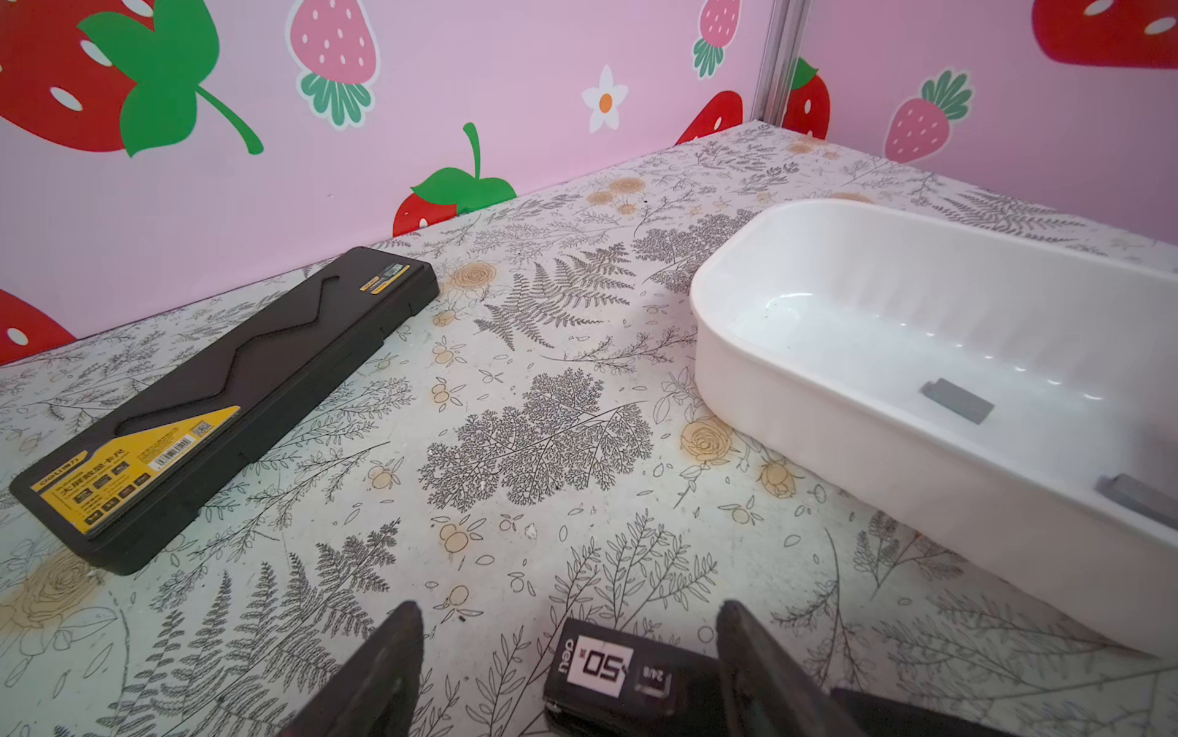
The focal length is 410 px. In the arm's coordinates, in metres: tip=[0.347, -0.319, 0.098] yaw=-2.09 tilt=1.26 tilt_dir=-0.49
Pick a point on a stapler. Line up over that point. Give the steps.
Stapler: pixel (606, 667)
Spot straight below the gripper: (584, 685)
Error right in the image ≈ 0.008 m
Error up in the image ≈ 0.004 m
Image right, in the arm's axes = (cos(yaw), sin(yaw)) = (cos(-2.09), sin(-2.09)) = (-0.496, -0.868)
Image up, in the arm's axes = (-sin(yaw), cos(yaw)) = (0.868, -0.496)
Move = error right × image right + error up × image up = 0.008 × (-0.496, -0.868) + 0.004 × (0.868, -0.496) = (0.000, -0.009) m
Target = tip + move = (0.347, -0.319) + (0.000, -0.009) = (0.347, -0.328) m
Distance to move = √(0.000² + (-0.009)²) = 0.009 m
Already lined up (within 0.02 m)? 0.009 < 0.02, so yes
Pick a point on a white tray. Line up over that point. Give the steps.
White tray: pixel (764, 409)
Spot straight below the gripper: (584, 685)
Error right in the image ≈ 0.092 m
Error up in the image ≈ 0.102 m
Image right, in the arm's axes = (cos(yaw), sin(yaw)) = (cos(-2.09), sin(-2.09)) = (-0.496, -0.868)
Image up, in the arm's axes = (-sin(yaw), cos(yaw)) = (0.868, -0.496)
Move = error right × image right + error up × image up = 0.092 × (-0.496, -0.868) + 0.102 × (0.868, -0.496) = (0.043, -0.130) m
Target = tip + move = (0.347, -0.319) + (0.043, -0.130) = (0.390, -0.449) m
Distance to move = √(0.043² + (-0.130)²) = 0.137 m
Already lined up (within 0.02 m)? 0.137 ≥ 0.02, so no
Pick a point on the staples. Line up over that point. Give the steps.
Staples: pixel (956, 401)
Spot straight below the gripper: (584, 685)
Error right in the image ≈ 0.207 m
Error up in the image ≈ 0.122 m
Image right, in the arm's axes = (cos(yaw), sin(yaw)) = (cos(-2.09), sin(-2.09)) = (-0.496, -0.868)
Image up, in the arm's axes = (-sin(yaw), cos(yaw)) = (0.868, -0.496)
Move = error right × image right + error up × image up = 0.207 × (-0.496, -0.868) + 0.122 × (0.868, -0.496) = (0.003, -0.240) m
Target = tip + move = (0.347, -0.319) + (0.003, -0.240) = (0.350, -0.559) m
Distance to move = √(0.003² + (-0.240)²) = 0.240 m
Already lined up (within 0.02 m)? 0.240 ≥ 0.02, so no
